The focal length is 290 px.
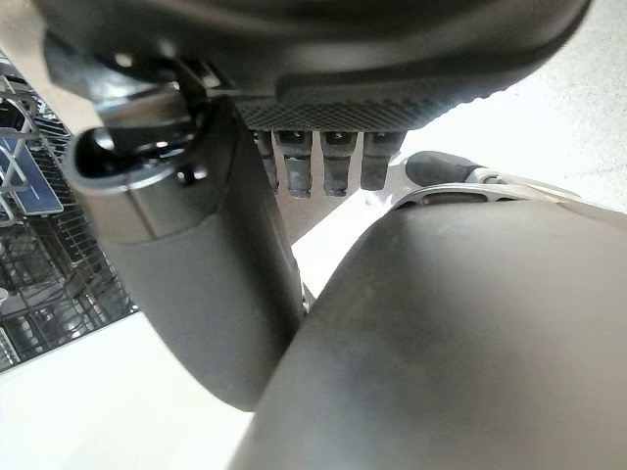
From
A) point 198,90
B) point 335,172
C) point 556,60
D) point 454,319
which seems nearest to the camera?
point 198,90

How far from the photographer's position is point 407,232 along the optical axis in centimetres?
9.8

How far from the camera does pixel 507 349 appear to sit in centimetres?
6.4

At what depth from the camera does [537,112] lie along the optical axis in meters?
0.527

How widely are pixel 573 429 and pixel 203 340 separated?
7.9 centimetres

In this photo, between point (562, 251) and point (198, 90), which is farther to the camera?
point (562, 251)

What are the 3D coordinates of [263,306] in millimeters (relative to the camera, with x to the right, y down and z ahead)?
(-12, 15, 74)

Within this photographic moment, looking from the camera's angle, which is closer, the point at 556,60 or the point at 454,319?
the point at 454,319

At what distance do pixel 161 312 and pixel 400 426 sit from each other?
57 millimetres

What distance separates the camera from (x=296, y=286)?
88 mm

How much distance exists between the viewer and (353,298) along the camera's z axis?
0.252ft

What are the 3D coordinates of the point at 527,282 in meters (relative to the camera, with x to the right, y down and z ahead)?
(0.056, 0.010, 0.078)

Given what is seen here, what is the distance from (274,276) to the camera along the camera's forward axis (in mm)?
74

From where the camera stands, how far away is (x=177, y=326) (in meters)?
0.069

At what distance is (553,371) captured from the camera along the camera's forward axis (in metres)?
0.063

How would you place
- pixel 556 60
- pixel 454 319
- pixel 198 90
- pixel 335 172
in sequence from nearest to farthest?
pixel 198 90
pixel 454 319
pixel 335 172
pixel 556 60

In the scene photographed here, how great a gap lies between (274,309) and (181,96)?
0.169ft

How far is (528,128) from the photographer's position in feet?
1.758

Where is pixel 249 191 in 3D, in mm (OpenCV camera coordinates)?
(-13, -11, 61)

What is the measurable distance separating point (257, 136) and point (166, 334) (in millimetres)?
80

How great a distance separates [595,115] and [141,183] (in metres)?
0.706

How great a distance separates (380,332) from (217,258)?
0.143 feet

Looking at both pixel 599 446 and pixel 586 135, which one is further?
pixel 586 135
